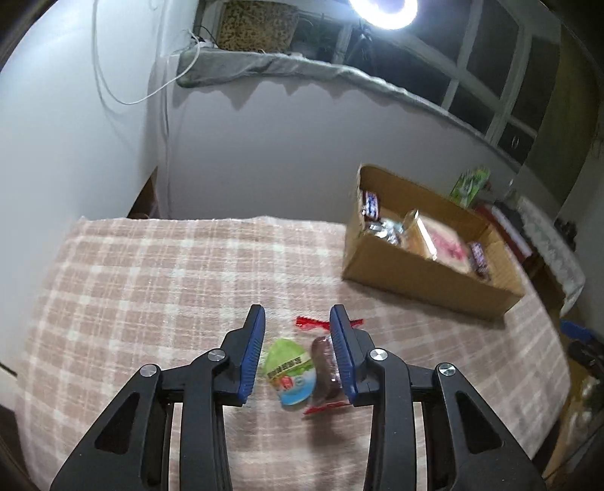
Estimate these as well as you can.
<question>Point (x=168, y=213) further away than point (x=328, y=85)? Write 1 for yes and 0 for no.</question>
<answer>1</answer>
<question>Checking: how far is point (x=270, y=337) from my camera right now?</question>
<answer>about 0.176 metres</answer>
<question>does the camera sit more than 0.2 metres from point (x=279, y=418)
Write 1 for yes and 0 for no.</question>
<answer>0</answer>
